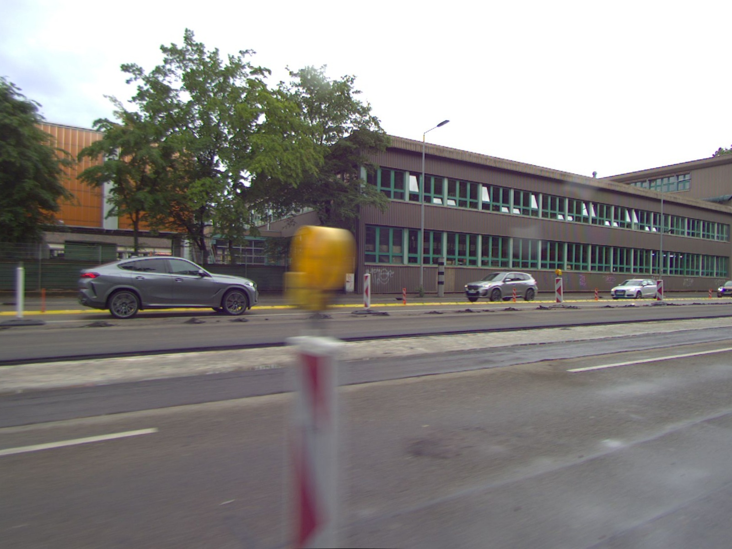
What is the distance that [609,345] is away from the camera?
349 inches

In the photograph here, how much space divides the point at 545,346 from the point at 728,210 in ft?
217

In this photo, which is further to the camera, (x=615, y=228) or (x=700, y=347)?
(x=615, y=228)

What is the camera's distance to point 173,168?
23040mm

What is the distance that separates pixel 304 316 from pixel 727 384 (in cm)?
789

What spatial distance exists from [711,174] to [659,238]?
18.8 meters

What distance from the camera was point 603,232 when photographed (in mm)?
44810

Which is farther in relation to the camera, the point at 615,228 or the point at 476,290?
the point at 615,228

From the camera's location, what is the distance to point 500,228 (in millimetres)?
37216

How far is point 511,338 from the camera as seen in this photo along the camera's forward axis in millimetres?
9518

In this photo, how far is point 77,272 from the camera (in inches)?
440

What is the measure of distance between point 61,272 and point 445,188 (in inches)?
1088

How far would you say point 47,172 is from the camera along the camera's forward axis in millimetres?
22156

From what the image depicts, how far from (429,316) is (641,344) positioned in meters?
4.87

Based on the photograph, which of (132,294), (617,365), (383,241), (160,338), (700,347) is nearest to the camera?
(617,365)

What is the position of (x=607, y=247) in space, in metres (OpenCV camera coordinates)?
(23.87, -2.58, 45.48)

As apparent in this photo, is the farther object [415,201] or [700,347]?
[415,201]

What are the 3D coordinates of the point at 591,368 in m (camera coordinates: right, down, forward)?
(3.33, 1.33, 6.79)

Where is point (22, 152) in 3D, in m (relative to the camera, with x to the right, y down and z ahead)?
(-16.06, -5.46, 20.54)

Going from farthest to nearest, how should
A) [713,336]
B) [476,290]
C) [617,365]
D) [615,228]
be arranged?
[615,228] → [476,290] → [713,336] → [617,365]

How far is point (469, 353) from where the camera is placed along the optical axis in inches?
300

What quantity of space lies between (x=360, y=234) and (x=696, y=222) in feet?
154

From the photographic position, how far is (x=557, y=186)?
4101cm
